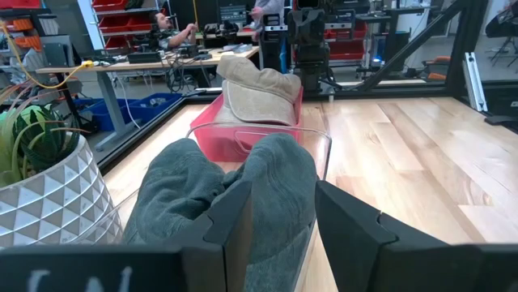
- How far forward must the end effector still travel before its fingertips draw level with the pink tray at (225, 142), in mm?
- 330mm.
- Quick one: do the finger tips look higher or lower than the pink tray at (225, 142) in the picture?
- Lower.
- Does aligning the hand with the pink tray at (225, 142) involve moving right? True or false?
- False.
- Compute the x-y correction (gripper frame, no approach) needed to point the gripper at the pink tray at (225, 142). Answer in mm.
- Left: 73mm, down: 88mm.
